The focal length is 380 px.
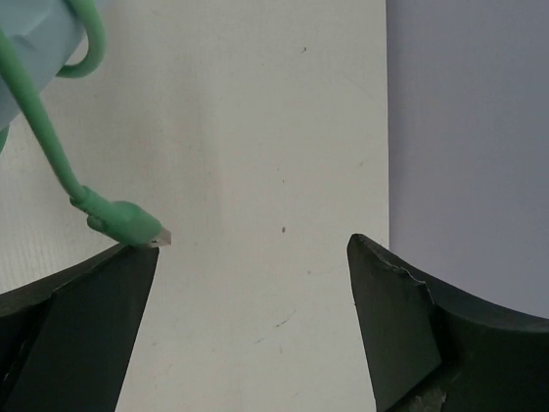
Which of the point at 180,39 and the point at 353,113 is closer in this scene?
the point at 180,39

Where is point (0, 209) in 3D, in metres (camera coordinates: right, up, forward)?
(-0.189, -0.003, 0.258)

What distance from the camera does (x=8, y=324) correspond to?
6.6 cm

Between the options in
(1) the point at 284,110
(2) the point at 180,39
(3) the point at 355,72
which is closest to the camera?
(2) the point at 180,39

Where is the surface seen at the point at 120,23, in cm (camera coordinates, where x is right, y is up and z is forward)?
(-12.2, 14.4, 29.7)

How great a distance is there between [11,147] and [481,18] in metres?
0.509

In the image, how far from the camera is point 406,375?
92mm

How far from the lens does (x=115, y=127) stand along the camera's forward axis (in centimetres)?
30.3

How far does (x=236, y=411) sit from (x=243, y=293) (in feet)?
0.438

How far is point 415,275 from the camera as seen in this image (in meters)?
0.102

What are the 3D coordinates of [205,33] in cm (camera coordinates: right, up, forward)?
(-6.3, 15.9, 34.8)

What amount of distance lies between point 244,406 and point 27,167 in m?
0.330

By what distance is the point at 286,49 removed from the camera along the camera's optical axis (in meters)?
0.414

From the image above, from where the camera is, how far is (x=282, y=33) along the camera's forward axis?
408mm

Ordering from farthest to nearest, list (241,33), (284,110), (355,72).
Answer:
(355,72) > (284,110) > (241,33)

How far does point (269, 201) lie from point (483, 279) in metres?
0.313

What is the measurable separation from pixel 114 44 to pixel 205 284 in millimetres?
227

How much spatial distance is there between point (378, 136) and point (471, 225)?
0.564 ft

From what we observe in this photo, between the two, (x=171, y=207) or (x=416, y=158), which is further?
(x=416, y=158)

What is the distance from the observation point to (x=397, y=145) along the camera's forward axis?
57.0 centimetres

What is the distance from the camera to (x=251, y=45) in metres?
0.383

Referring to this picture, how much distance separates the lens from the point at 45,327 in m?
0.076

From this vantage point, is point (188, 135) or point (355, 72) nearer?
point (188, 135)
